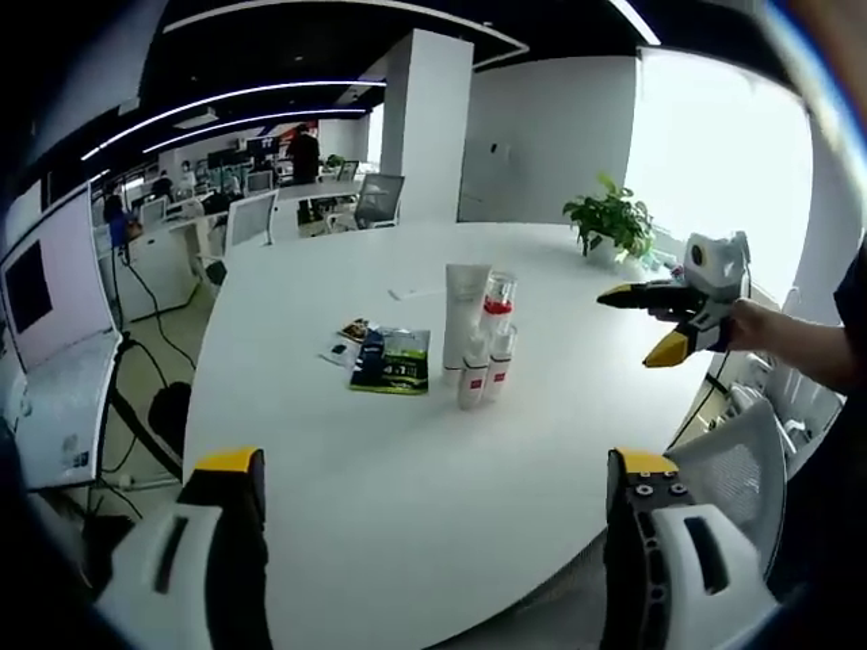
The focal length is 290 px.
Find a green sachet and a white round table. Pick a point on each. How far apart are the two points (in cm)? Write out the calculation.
Green sachet: pixel (393, 362), depth ≈ 45.2 cm
White round table: pixel (340, 501), depth ≈ 25.7 cm
Offset across the image ≈ 13.9 cm
Depth offset = 45.2 − 25.7 = 19.5 cm
Total distance = √(offset across the image² + depth offset²) = √(13.9² + 19.5²) = 23.9 cm
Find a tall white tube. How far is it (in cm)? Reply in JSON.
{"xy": [465, 313], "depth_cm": 35.9}
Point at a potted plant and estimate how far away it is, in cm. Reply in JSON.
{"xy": [611, 217], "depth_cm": 86.8}
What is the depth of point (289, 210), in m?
1.973
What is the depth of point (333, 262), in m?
0.797
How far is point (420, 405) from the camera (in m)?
0.388
